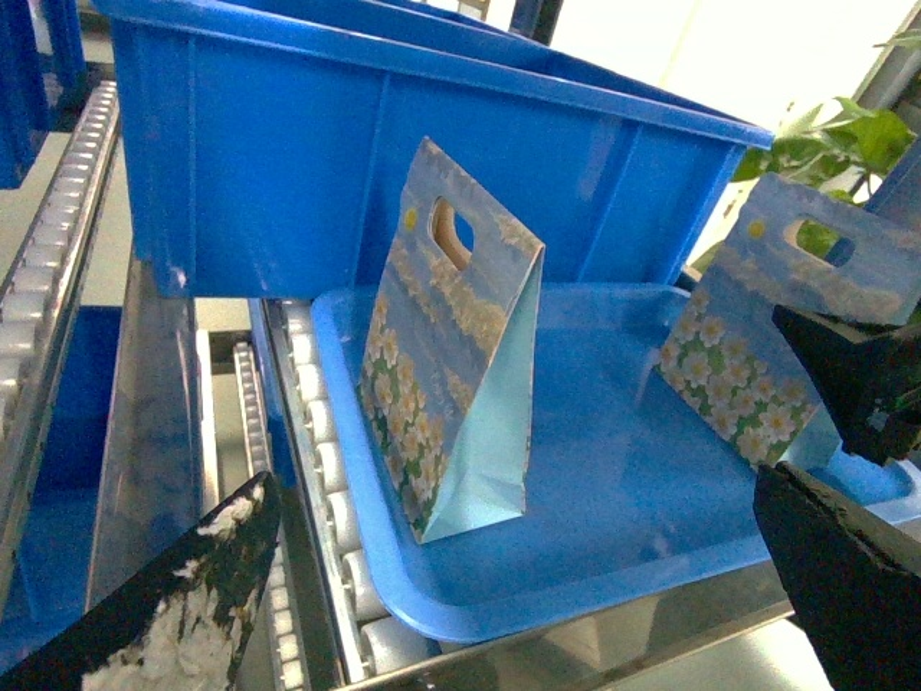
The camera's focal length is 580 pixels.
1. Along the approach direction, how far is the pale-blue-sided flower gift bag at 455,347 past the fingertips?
That'd be 14 cm.
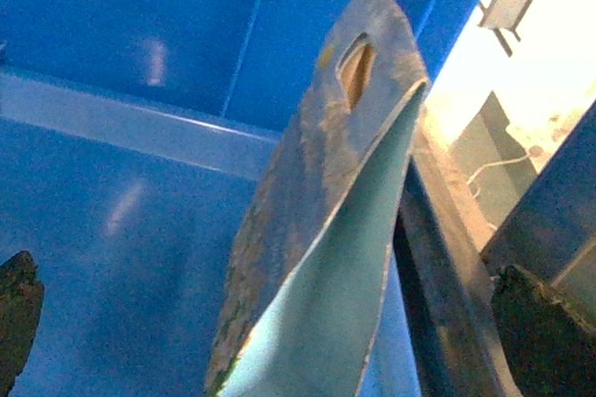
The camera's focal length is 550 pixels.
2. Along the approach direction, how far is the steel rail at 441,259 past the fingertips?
That'd be 16 cm.
